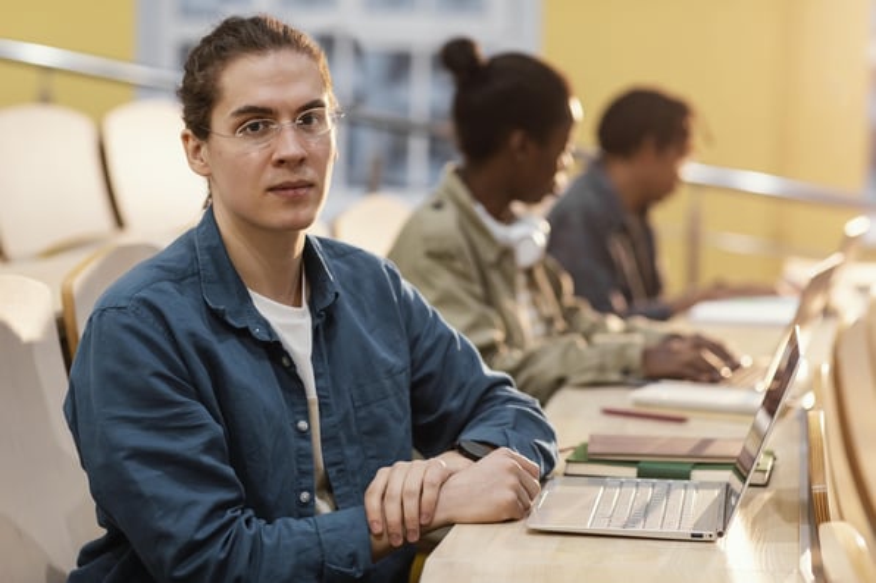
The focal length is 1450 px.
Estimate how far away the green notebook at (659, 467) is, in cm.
195.2
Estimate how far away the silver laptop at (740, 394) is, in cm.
248.4
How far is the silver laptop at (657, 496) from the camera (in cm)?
170.1
